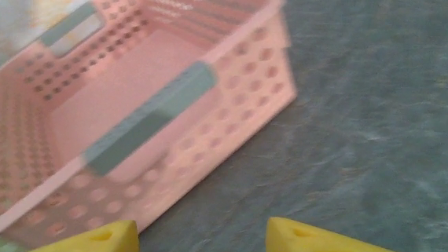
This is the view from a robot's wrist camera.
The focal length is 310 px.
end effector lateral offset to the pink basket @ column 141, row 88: 6.4cm to the left
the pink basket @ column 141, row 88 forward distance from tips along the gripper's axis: 25.1cm
